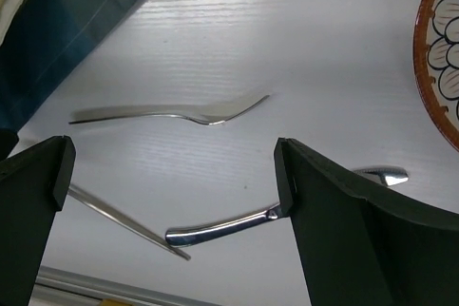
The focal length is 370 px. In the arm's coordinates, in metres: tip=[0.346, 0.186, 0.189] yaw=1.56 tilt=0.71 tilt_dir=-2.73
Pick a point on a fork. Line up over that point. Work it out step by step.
Fork: at (169, 115)
Spot straight below the gripper: (249, 75)
Offset right in the picture ≈ -0.070 m
Offset up in the picture ≈ -0.041 m
Picture right, in the arm's axes = (cos(yaw), sin(yaw)) = (cos(1.56), sin(1.56)) = (0.011, 1.000)
Picture up, in the arm's axes = (-sin(yaw), cos(yaw)) = (-1.000, 0.011)
Move = offset right × picture right + offset up × picture up = -0.070 × (0.011, 1.000) + (-0.041) × (-1.000, 0.011) = (0.040, -0.070) m
Target = tip + move = (0.346, 0.186) + (0.040, -0.070) = (0.386, 0.116) m
Distance to move = √(0.040² + (-0.070)²) = 0.081 m
Lined up before moving (within 0.02 m)? 0.081 ≥ 0.02, so no
